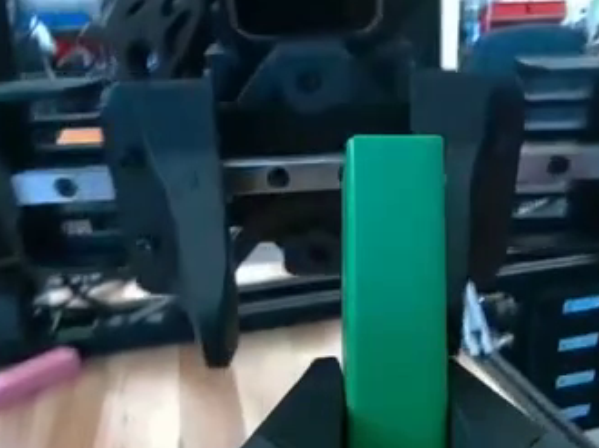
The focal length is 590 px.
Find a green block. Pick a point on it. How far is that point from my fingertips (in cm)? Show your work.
Where the fingertips would meet: pixel (383, 390), depth ~ 11.0 cm
Green block: pixel (394, 176), depth ~ 8.9 cm
Ahead = object depth - fingertip depth = 8.9 - 11.0 = -2.1 cm
Right of the fingertips ~ 0.0 cm
Down from the fingertips ~ -3.6 cm
Total distance = sqrt(ahead**2 + right**2 + down**2) = sqrt((-2.1)**2 + 0.0**2 + (-3.6)**2) = 4.2 cm
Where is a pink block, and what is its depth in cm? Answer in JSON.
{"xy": [53, 367], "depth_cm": 46.4}
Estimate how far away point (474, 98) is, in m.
0.139
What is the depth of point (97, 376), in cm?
47.6
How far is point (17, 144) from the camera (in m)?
0.168
